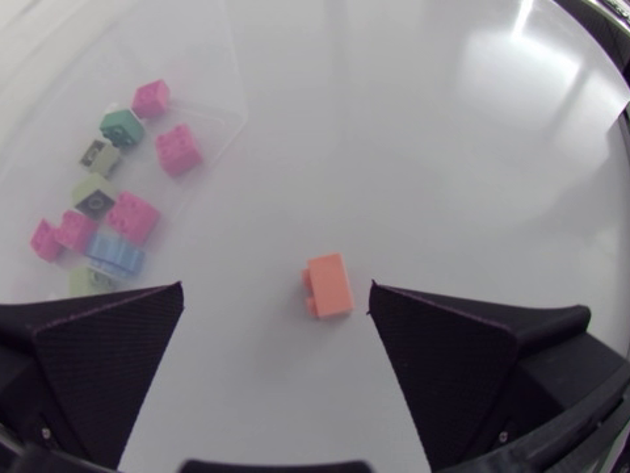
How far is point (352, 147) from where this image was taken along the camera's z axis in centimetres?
21.7

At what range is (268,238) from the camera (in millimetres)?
197

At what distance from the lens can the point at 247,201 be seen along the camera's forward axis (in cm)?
20.7

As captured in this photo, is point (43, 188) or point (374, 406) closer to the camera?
point (374, 406)

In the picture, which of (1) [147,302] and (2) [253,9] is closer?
(1) [147,302]

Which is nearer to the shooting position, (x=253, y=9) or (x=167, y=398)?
(x=167, y=398)

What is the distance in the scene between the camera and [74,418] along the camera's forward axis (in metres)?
0.037

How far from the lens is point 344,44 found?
10.41 inches

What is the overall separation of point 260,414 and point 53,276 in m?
0.224

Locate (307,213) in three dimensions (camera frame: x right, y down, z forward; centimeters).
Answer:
(-0.5, -1.6, 20.1)

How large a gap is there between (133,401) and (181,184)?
0.613ft

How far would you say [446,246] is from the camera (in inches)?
7.35

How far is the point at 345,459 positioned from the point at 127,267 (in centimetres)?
20.3

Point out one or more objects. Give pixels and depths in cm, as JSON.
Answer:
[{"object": "orange brick", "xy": [327, 285], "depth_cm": 15.4}]

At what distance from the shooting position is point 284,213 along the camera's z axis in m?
0.202

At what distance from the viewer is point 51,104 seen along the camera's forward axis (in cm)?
29.5

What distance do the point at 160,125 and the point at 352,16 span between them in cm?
25.8

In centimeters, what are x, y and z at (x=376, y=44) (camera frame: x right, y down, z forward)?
(7.1, -19.9, 26.2)
